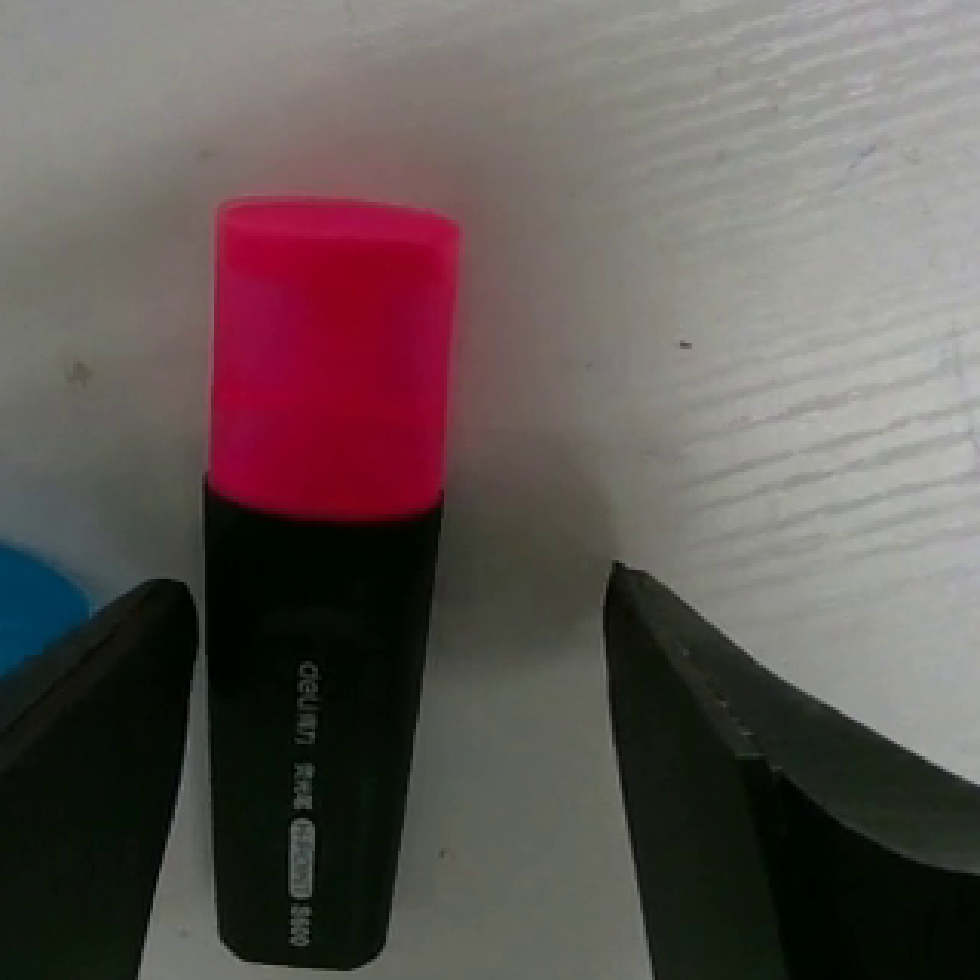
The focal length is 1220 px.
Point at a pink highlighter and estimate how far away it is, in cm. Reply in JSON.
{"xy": [329, 531], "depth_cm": 13.0}
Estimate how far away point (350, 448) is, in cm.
12.7
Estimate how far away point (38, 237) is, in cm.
13.8
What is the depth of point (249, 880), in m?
0.154
